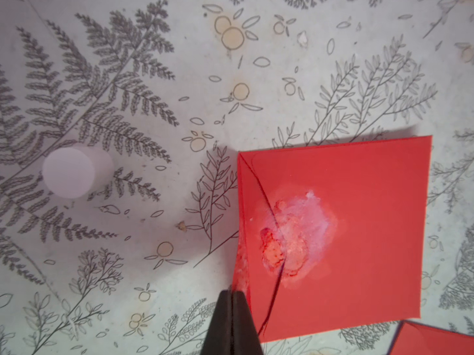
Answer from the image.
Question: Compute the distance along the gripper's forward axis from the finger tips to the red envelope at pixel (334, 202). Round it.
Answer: 0.04 m

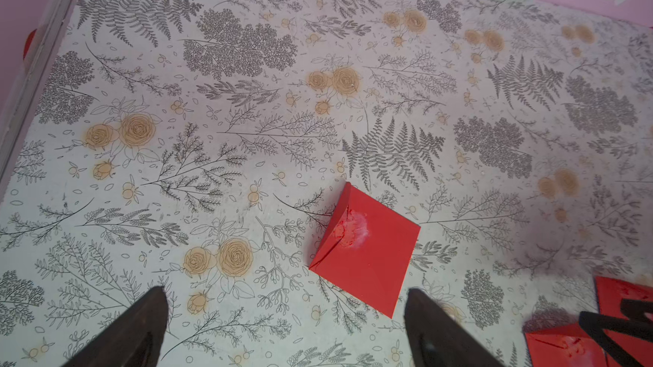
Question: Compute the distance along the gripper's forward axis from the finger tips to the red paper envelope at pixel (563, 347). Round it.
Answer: 0.10 m

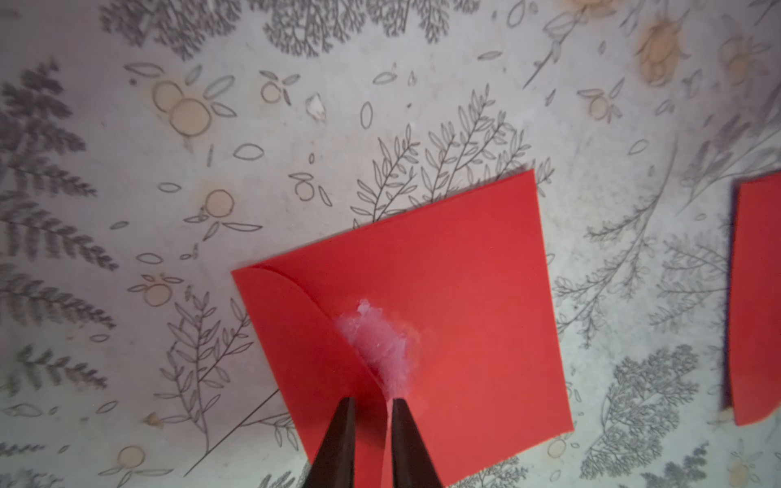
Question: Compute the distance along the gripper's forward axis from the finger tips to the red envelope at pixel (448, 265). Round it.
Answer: 0.02 m

